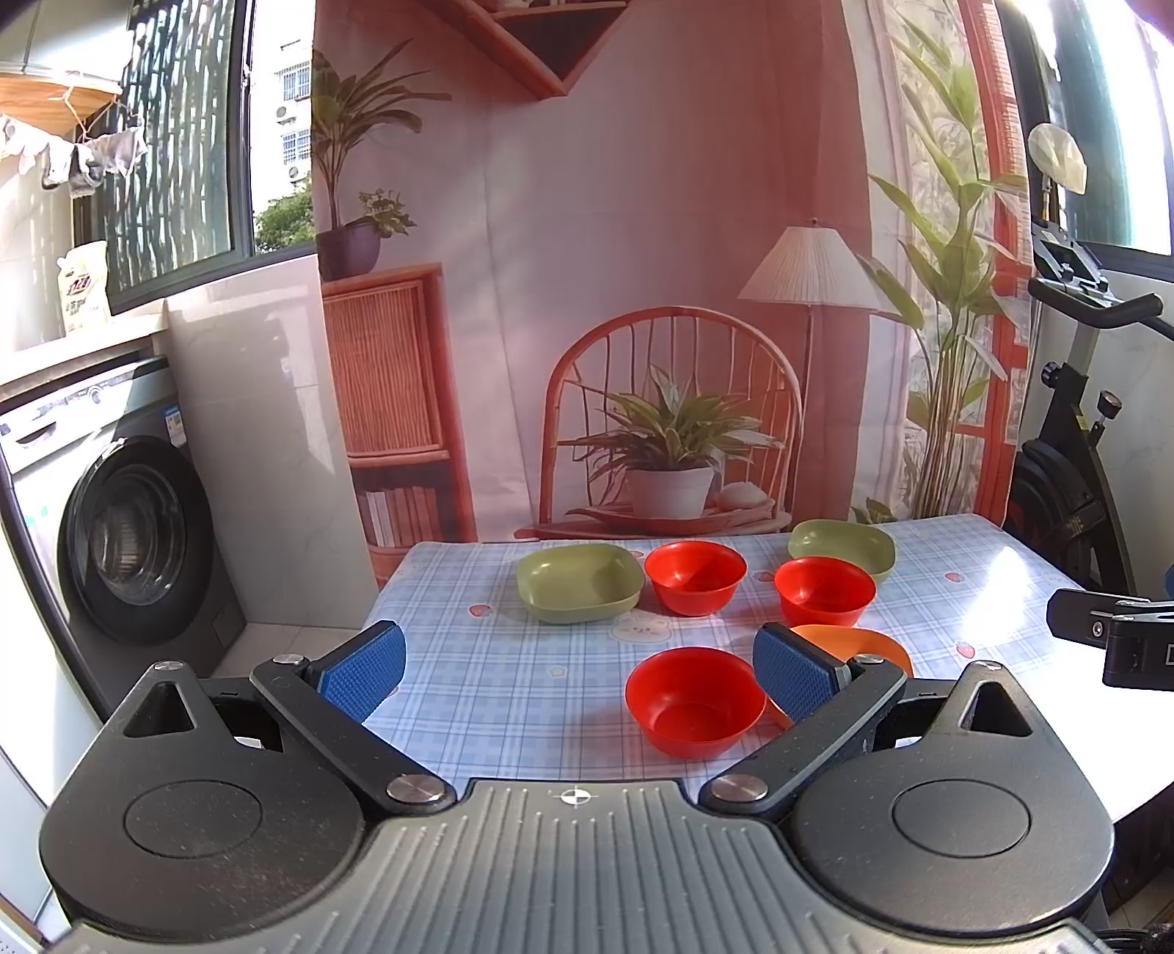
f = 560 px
> Is the green plates farther from the camera than the washing machine, or is it the other way around?
washing machine
> Determine whether the red bowl is wider than 2 in.
yes
> For the log: distance between the checked tablecloth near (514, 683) and the green plates near (580, 582), in inches? Number only.
7.1
